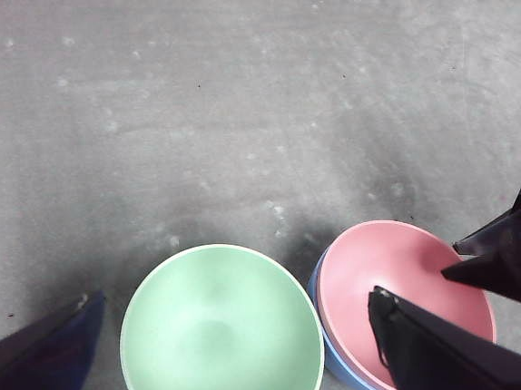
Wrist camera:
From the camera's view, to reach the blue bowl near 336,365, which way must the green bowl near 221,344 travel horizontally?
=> Right
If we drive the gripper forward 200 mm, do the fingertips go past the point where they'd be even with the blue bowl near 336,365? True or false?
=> True
